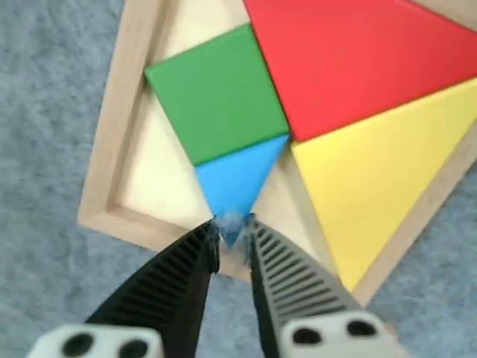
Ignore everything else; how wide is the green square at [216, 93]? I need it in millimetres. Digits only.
34

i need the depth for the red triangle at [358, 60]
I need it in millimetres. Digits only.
98

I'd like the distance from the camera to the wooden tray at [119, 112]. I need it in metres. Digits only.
0.113

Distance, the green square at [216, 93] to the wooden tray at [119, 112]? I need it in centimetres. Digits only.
3.4

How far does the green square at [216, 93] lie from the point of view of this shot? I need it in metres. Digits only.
0.105

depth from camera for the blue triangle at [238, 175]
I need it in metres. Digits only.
0.114

